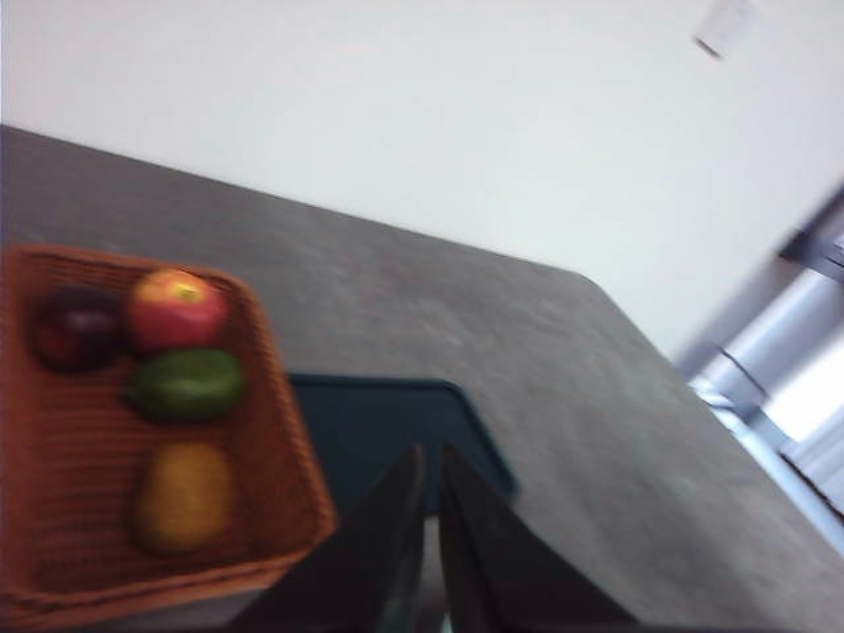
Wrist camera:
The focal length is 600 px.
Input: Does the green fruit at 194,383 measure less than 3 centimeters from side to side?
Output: no
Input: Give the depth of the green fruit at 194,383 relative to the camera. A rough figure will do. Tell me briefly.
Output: Maybe 43 centimeters.
